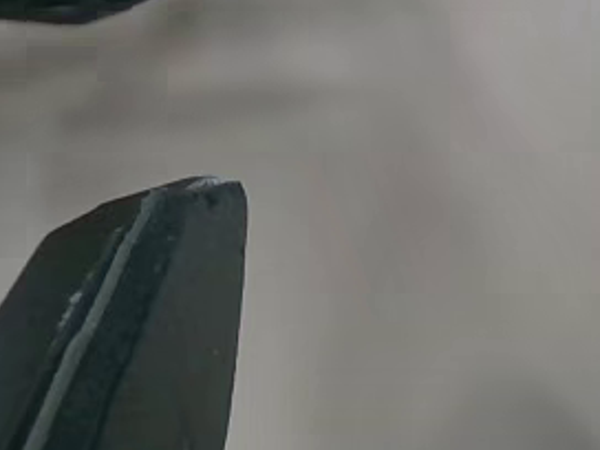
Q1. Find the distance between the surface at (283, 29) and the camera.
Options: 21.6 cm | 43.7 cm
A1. 21.6 cm

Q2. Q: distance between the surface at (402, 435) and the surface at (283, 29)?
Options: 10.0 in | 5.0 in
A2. 5.0 in

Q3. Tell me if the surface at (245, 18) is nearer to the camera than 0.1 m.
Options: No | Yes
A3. No

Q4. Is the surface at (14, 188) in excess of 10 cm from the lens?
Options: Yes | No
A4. Yes

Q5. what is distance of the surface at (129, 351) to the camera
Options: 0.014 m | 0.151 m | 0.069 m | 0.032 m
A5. 0.069 m

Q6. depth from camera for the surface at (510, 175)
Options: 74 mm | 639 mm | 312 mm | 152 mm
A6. 152 mm

